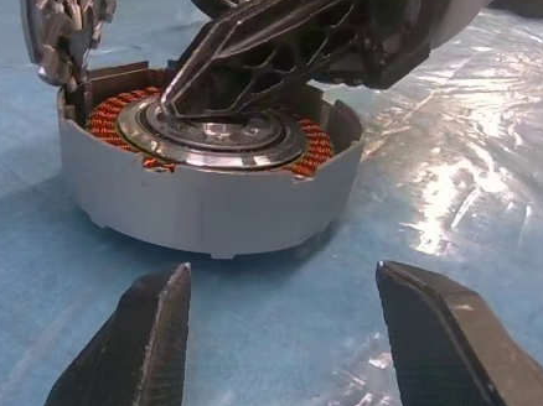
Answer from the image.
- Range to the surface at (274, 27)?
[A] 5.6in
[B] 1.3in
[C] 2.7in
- A
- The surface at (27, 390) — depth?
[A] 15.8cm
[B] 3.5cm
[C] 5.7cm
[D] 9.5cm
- D
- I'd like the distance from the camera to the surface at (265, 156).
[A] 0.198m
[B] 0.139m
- B
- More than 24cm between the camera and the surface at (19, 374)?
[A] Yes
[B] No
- B
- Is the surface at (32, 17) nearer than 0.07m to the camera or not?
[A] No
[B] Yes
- A
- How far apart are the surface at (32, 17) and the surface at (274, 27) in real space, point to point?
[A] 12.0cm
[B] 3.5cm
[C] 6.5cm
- C
